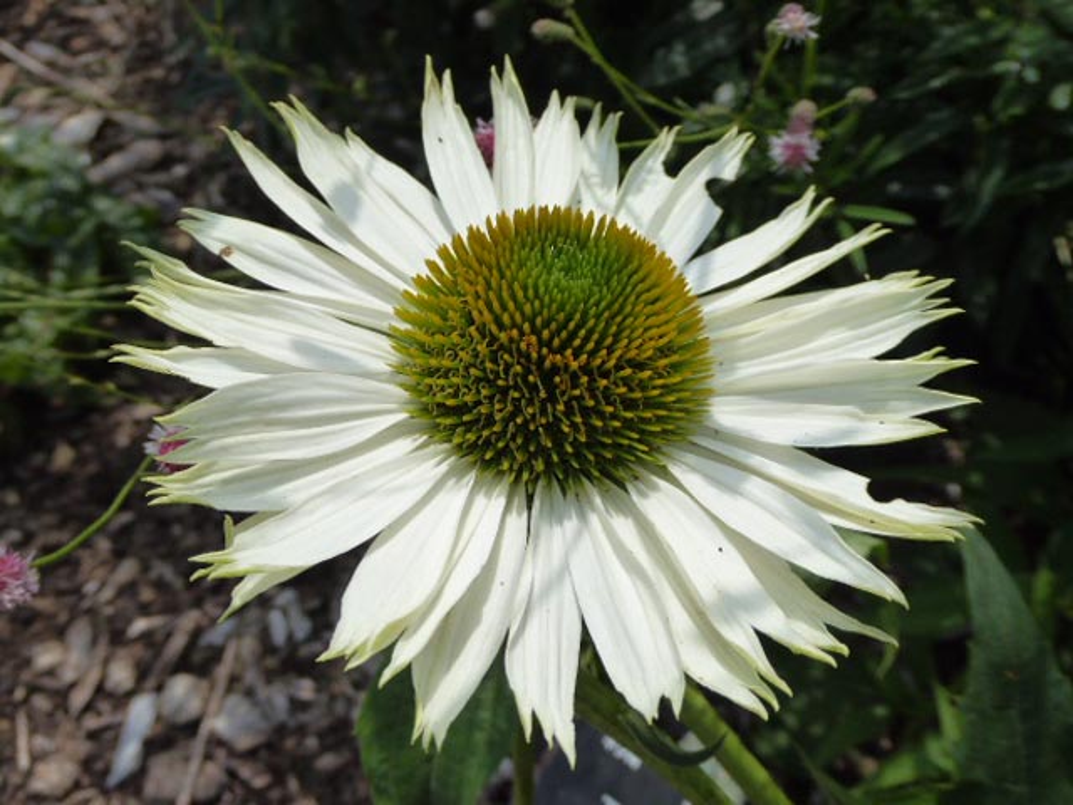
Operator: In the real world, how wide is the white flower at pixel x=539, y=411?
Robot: 4.3 inches
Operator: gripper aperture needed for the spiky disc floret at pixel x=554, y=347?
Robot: 1.4 inches
